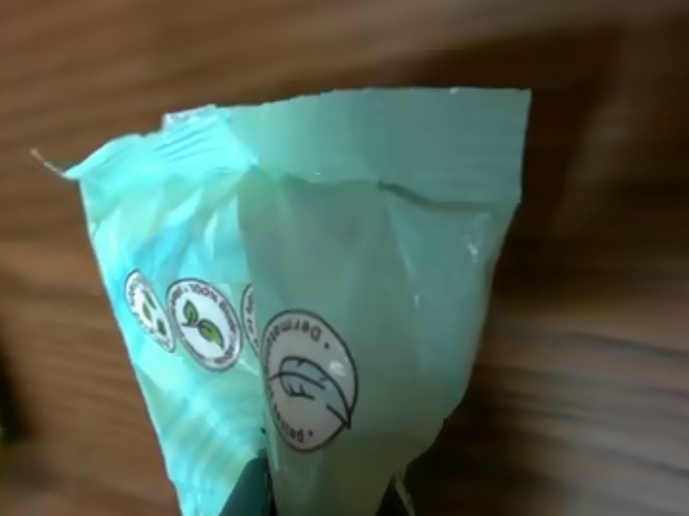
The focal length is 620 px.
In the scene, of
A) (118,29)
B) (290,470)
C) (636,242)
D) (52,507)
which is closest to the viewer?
(290,470)

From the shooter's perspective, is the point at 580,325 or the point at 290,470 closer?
the point at 290,470

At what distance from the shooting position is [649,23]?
8.9 centimetres

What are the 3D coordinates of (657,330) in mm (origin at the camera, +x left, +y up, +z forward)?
(-50, -12, 101)

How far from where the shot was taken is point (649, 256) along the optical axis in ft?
0.322

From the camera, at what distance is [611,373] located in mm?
106

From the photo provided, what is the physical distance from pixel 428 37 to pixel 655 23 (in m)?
0.032

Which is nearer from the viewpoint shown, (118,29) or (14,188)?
(118,29)

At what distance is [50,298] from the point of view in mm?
157

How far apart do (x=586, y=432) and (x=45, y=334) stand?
0.134 metres

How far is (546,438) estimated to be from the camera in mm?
115

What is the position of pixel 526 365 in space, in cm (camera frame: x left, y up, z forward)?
(-3.2, -1.9, 11.2)

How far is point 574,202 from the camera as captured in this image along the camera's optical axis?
3.93 inches

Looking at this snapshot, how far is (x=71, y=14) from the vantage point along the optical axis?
0.417 feet

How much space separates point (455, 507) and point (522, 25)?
92mm

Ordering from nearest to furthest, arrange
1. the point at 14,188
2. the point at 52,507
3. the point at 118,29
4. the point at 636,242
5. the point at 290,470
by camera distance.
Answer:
the point at 290,470 → the point at 636,242 → the point at 118,29 → the point at 14,188 → the point at 52,507

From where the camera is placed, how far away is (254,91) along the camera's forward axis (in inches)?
4.58

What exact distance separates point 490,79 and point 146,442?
0.403ft

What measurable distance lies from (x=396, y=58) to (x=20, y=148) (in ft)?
0.313

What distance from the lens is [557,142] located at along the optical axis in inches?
3.87

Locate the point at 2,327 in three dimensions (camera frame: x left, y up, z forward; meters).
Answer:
(0.096, -0.019, 0.169)

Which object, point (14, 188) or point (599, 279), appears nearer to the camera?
point (599, 279)
